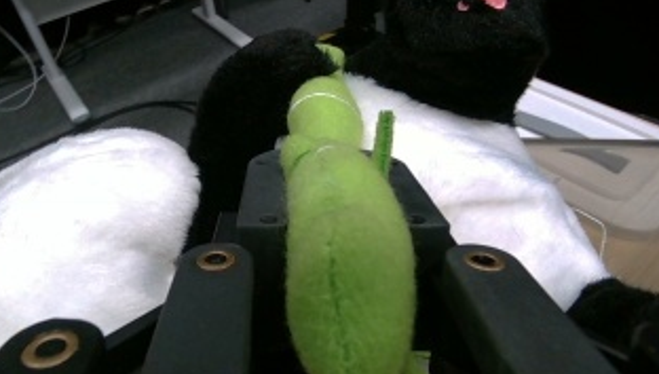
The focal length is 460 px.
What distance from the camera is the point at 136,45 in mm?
2019

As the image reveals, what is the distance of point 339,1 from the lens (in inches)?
87.60

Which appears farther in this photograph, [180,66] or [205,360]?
[180,66]

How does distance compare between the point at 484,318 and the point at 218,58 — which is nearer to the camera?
the point at 484,318

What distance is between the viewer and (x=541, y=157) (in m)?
0.529

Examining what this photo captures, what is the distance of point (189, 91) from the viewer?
1742 millimetres

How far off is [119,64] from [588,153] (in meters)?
1.898

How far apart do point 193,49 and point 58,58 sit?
0.596 meters

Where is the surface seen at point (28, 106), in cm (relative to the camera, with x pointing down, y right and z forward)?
(-32.1, -120.7, 171.4)

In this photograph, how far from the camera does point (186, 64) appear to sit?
1.889 meters

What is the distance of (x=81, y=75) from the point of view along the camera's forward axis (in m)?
1.855

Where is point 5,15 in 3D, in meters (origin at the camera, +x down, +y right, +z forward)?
(-0.715, -1.353, 1.756)

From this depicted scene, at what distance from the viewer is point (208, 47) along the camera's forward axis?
1.975m

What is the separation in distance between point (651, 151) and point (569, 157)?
8.4 centimetres

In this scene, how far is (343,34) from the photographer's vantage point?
6.034 feet

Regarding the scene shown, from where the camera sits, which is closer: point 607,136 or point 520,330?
point 520,330

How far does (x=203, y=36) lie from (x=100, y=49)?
0.484 meters
